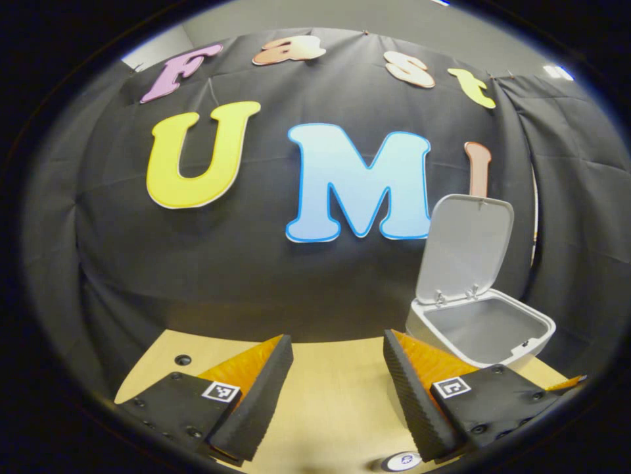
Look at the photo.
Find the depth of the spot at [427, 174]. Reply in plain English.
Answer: From the lens, the spot at [427, 174] is about 50.1cm away.
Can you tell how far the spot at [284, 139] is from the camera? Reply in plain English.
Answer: By my estimate, the spot at [284, 139] is 46.4cm from the camera.
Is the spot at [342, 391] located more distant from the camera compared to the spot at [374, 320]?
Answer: Nope
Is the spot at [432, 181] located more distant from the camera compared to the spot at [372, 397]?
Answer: Yep
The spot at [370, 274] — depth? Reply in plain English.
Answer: The spot at [370, 274] is at a depth of 52.3cm.
